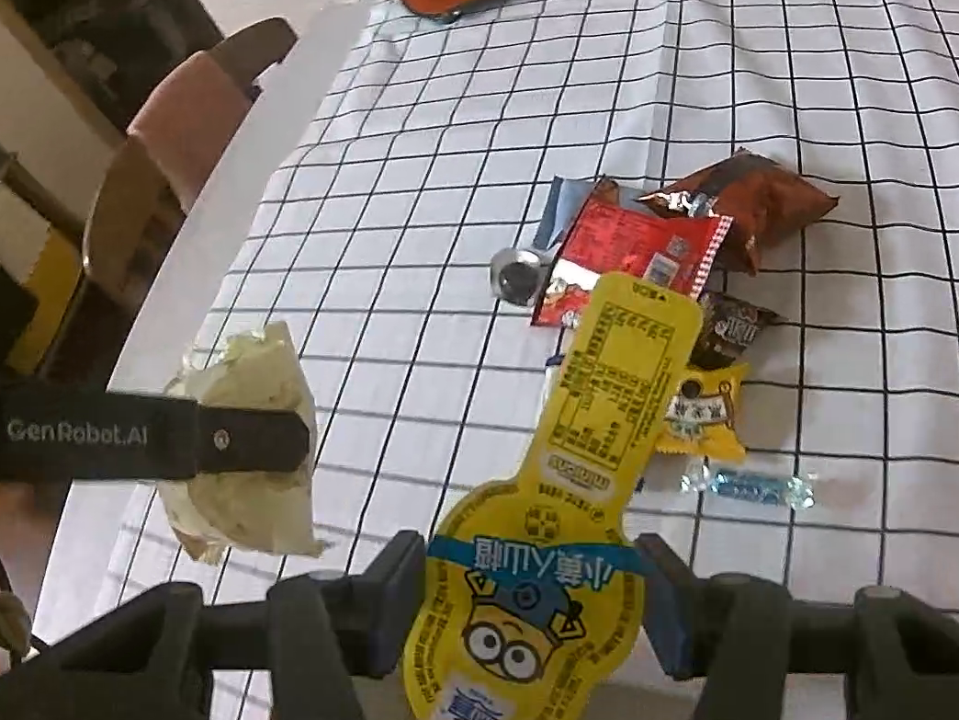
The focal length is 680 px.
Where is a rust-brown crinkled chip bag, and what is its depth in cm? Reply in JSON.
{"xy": [766, 200], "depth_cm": 35.3}
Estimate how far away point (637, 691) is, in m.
0.29
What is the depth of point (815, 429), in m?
0.33
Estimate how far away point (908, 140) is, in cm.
39.7
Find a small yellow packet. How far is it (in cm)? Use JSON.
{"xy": [705, 406], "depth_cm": 33.2}
